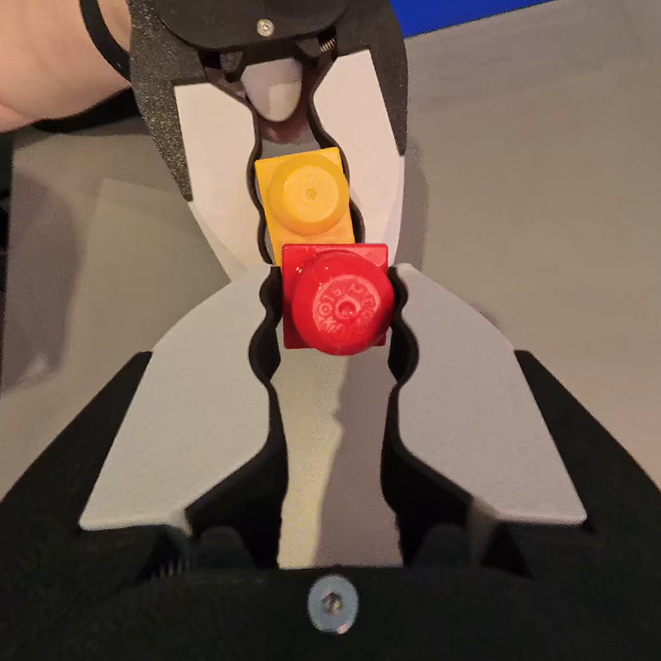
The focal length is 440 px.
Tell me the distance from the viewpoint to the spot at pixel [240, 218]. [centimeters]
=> About 16.4 cm.
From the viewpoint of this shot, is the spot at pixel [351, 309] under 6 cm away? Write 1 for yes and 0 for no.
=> 0
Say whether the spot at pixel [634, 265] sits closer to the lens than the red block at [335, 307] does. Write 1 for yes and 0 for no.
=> 0
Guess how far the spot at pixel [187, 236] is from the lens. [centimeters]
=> I'd estimate 35.3 cm.
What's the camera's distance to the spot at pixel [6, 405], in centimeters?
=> Estimated at 34.6 cm.
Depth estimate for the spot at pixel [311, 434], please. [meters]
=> It's 0.309 m away.
